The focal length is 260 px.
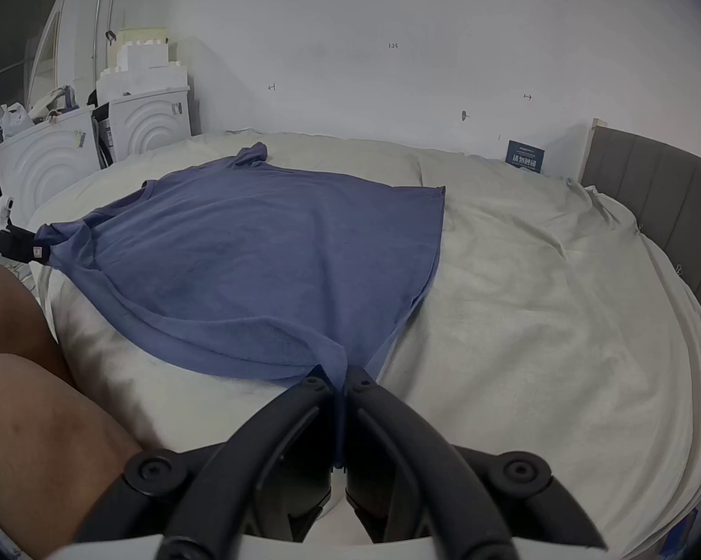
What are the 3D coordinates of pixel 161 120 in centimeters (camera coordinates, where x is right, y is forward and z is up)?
(-108.1, 100.5, 88.6)

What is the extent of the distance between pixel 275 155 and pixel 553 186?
0.898 metres

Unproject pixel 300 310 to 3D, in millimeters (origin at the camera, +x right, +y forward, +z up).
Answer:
(-42, 218, -27)

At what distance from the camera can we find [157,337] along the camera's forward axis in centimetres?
18.3

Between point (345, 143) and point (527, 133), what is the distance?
0.802 metres

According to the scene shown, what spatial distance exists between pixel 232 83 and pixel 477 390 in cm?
172.6

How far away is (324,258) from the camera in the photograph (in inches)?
10.55

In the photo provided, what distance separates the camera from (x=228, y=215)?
336 millimetres

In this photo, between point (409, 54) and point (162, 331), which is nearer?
point (162, 331)

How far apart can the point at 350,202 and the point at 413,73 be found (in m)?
0.934

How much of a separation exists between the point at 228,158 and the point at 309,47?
2.805 feet

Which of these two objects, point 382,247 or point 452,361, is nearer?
point 452,361

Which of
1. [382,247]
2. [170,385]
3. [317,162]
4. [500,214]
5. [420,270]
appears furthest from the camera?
[317,162]

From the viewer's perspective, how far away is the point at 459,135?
3.080 feet

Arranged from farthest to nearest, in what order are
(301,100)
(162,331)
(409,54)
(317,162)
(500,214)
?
(301,100) → (409,54) → (317,162) → (500,214) → (162,331)

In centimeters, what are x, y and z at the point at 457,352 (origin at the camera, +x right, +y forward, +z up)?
(9.0, 20.3, -6.2)

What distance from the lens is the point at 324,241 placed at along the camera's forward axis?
29.1 cm

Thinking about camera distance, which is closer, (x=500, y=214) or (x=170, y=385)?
(x=170, y=385)

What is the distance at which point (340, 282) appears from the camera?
243 millimetres

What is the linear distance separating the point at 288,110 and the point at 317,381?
140.8 centimetres

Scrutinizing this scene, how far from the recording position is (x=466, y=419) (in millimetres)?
158

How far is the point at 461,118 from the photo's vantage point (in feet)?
2.926

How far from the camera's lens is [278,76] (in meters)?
1.013
